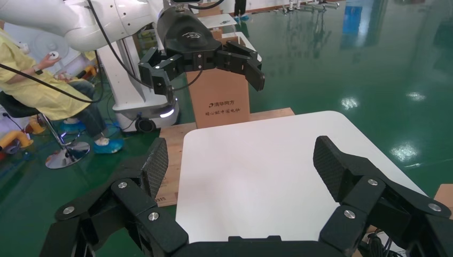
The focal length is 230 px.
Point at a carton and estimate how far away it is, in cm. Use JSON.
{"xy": [221, 102], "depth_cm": 152.1}
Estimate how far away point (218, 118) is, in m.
1.589
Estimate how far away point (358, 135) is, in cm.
74.2
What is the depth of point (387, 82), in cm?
238.5
